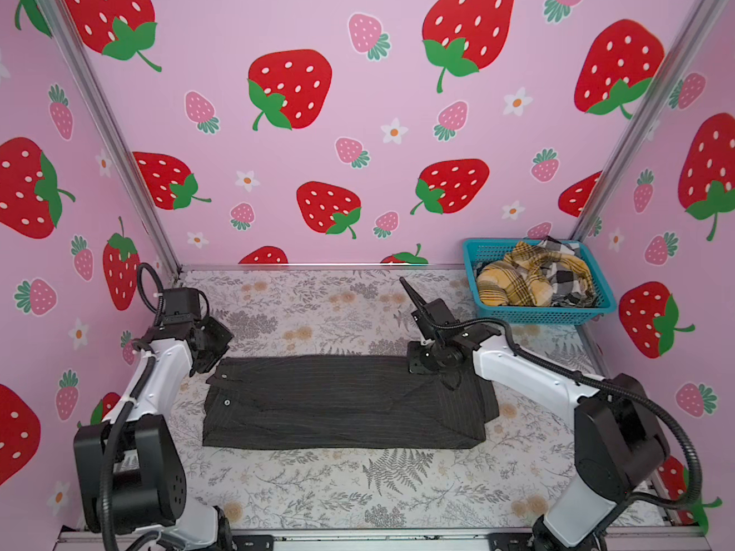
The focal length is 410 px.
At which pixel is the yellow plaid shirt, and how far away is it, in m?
(521, 277), 1.073 m
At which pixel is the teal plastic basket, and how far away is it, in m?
(514, 280), 1.060 m
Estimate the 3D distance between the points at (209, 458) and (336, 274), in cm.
60.5
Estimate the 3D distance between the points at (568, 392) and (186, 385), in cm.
82.7
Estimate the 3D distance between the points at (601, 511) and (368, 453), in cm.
44.7
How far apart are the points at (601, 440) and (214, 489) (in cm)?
71.1
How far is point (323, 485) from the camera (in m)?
0.841
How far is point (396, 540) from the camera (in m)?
0.785
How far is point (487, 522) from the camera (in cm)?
79.6
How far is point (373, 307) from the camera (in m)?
1.143
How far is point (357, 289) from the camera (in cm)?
118.2
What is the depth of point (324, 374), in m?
0.974
